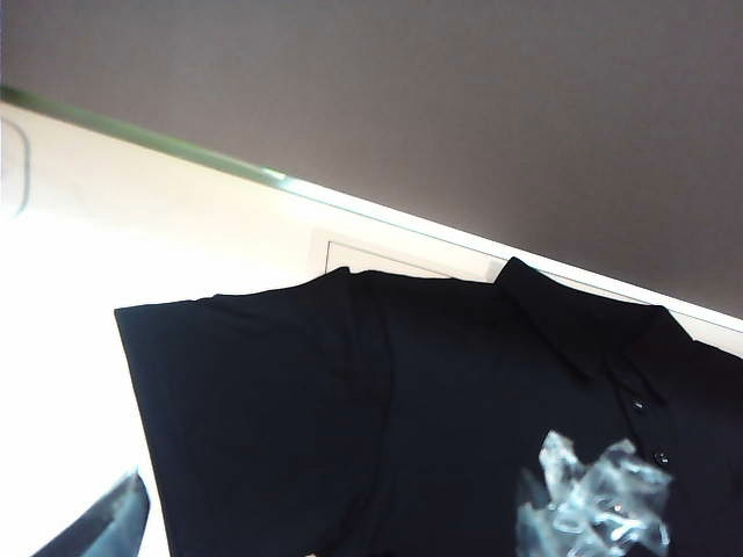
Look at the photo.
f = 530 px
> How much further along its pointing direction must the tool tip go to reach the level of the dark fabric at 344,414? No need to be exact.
18 centimeters
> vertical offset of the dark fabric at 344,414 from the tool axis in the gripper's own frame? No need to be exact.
down: 15 centimeters
